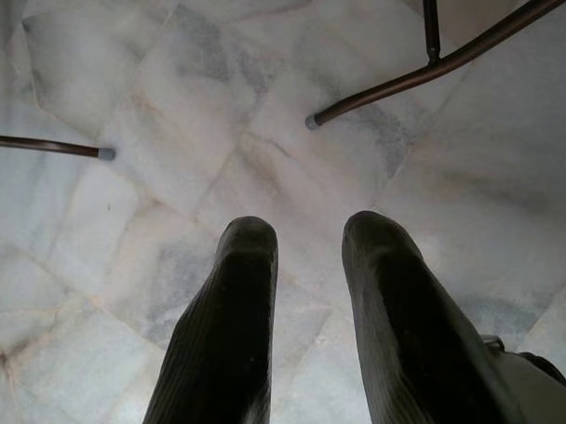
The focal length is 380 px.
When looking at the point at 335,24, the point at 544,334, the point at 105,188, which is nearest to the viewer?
the point at 544,334

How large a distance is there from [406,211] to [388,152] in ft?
0.350

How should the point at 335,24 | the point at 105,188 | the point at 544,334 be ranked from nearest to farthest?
the point at 544,334 < the point at 335,24 < the point at 105,188

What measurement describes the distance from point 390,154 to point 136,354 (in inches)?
23.85

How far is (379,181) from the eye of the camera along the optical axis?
0.652 metres

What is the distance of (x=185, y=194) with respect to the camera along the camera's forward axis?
725mm

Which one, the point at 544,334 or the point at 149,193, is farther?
the point at 149,193

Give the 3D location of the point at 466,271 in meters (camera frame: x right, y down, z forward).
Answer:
(0.301, 0.098, 0.616)

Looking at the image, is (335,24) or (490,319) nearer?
(490,319)

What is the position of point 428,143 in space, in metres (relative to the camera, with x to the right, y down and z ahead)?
(0.246, -0.116, 0.639)

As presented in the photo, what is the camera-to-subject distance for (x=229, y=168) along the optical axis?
70.9 cm

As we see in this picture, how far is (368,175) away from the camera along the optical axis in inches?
25.85

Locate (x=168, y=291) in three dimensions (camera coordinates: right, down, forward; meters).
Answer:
(-0.219, 0.152, 0.722)

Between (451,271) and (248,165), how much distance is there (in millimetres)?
397

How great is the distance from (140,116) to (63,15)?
329 millimetres

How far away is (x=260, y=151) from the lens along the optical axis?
27.53 inches

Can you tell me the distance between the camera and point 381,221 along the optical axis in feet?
0.377

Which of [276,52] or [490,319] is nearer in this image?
[490,319]

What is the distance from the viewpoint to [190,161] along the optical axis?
0.728 meters

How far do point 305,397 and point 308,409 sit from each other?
0.021 metres

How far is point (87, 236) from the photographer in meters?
0.768

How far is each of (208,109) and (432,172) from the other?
0.423 m

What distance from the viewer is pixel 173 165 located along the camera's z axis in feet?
2.410
